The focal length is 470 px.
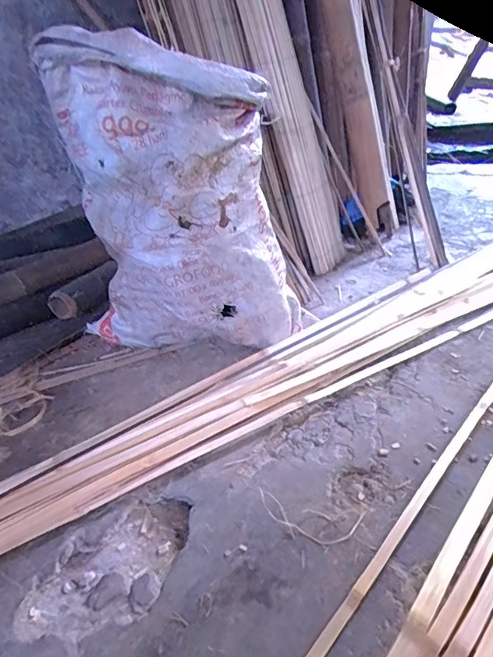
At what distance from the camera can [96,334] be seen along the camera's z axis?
1.204 meters

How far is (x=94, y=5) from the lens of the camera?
55.52 inches

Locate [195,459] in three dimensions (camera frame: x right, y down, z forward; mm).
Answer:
(-90, 230, 834)

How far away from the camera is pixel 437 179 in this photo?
6.531ft

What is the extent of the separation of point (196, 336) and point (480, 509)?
0.670 m

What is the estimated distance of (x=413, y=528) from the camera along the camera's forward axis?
681 mm

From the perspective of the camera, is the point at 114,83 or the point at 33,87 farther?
the point at 33,87

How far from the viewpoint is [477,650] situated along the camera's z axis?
0.547 meters

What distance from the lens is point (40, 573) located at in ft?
2.269

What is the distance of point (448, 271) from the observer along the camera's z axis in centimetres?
127.5

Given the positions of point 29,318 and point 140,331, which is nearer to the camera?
point 140,331

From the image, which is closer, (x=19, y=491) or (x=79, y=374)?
(x=19, y=491)

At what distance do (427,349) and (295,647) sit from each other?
668 millimetres

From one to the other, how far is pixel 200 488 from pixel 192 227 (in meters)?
0.457

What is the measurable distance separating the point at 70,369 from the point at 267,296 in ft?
1.701

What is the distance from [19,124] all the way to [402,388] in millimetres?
1414

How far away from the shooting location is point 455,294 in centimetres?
117.4

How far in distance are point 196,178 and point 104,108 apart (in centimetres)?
19.1

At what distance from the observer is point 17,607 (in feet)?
2.131

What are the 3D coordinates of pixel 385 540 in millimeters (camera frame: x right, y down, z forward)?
(197, 300, 671)

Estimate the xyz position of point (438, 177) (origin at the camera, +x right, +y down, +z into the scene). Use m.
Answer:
(0.810, -0.638, 2.003)

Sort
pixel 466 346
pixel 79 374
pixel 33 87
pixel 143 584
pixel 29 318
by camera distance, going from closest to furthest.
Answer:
1. pixel 143 584
2. pixel 466 346
3. pixel 79 374
4. pixel 29 318
5. pixel 33 87

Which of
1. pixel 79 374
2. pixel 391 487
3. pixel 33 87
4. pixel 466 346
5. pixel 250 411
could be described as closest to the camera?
pixel 391 487
